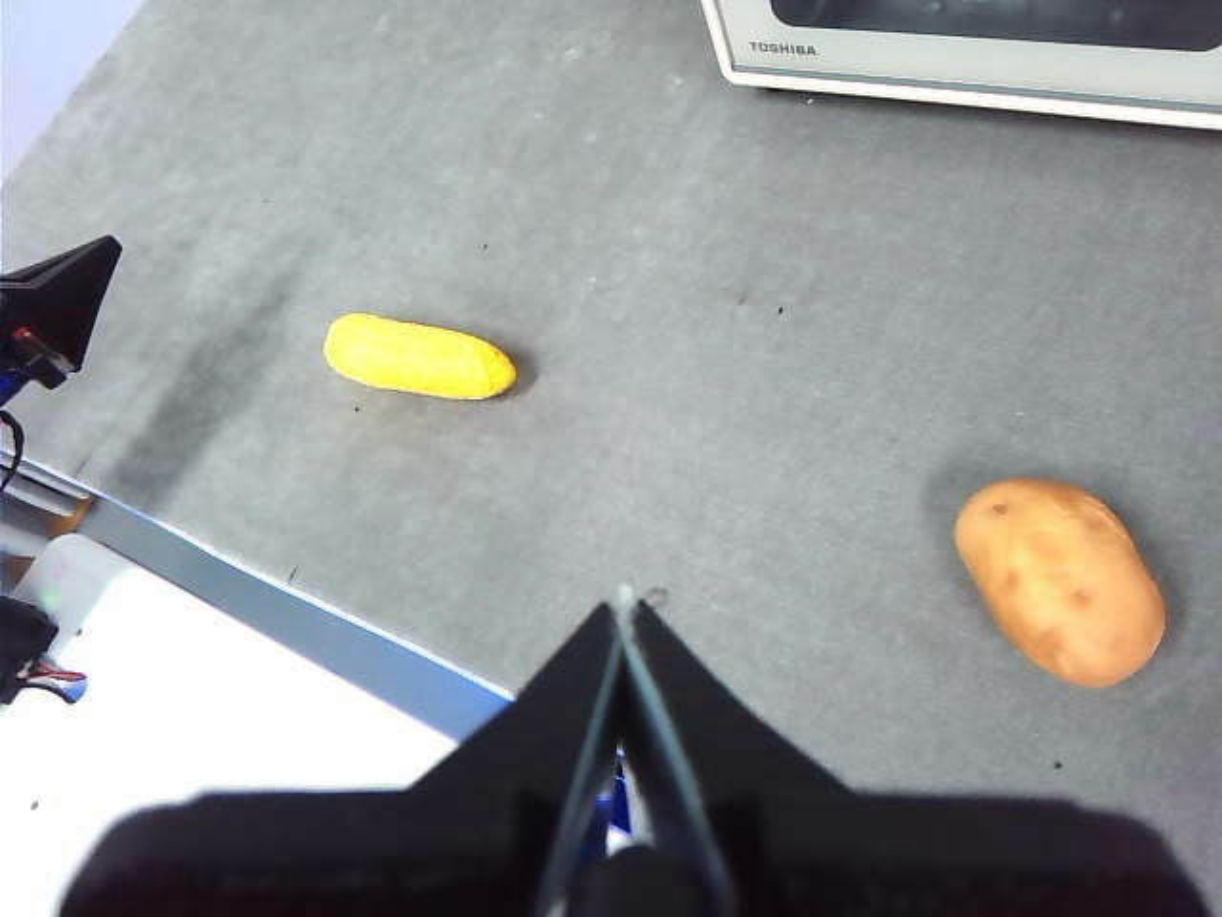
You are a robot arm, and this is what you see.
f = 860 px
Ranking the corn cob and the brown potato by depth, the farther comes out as the corn cob.
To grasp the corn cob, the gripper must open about 4.3 cm.
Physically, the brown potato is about 8.9 cm in length.
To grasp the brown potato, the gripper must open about 6.2 cm.
